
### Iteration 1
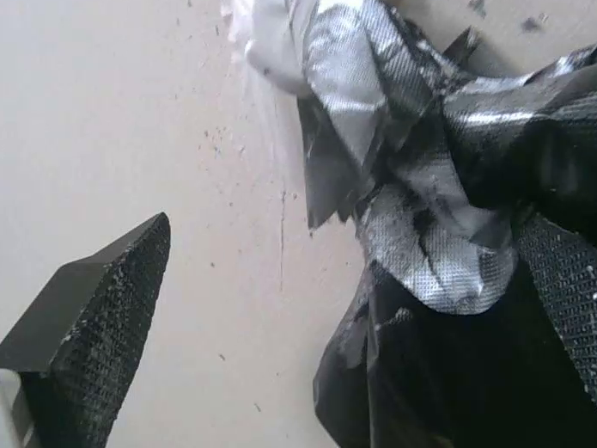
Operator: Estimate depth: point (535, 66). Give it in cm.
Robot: About 12.5 cm.

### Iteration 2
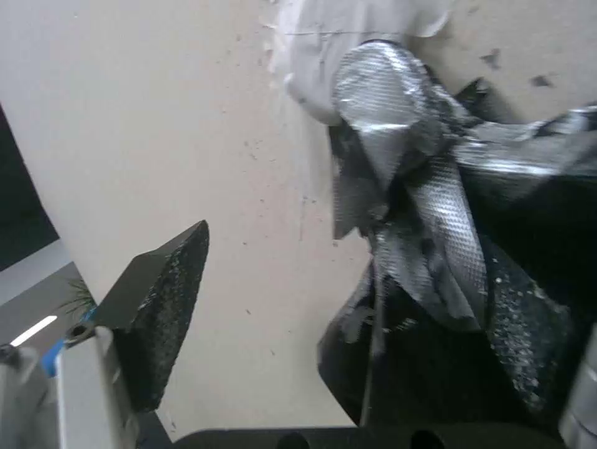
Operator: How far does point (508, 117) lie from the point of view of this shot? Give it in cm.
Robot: About 10.9 cm.

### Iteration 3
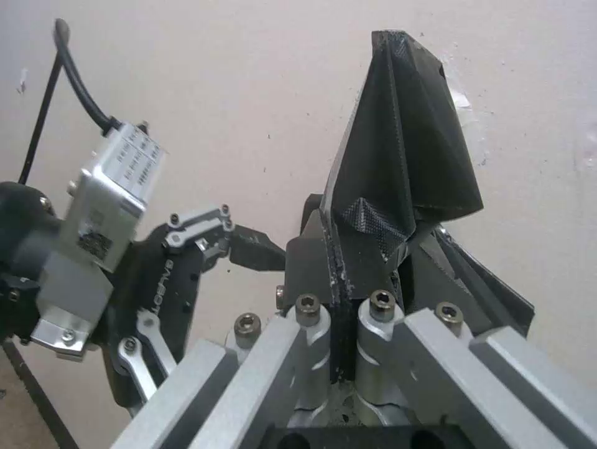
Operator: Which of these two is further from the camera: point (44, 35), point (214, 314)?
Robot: Point (44, 35).

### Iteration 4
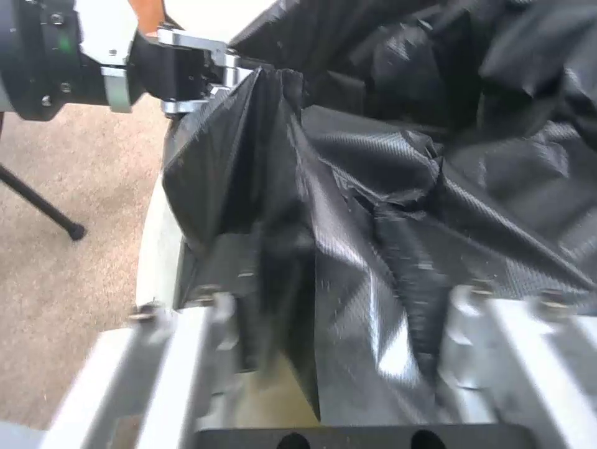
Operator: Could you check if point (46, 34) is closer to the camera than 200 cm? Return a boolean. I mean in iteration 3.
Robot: True
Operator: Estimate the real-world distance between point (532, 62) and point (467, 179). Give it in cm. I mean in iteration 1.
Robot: About 4.1 cm.
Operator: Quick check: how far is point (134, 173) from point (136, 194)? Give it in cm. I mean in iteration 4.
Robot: About 7.5 cm.
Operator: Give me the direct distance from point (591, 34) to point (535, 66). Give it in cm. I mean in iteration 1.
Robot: About 1.6 cm.
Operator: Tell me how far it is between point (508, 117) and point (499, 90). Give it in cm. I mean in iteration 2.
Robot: About 0.8 cm.
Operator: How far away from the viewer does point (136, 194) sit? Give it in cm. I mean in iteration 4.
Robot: About 86.1 cm.
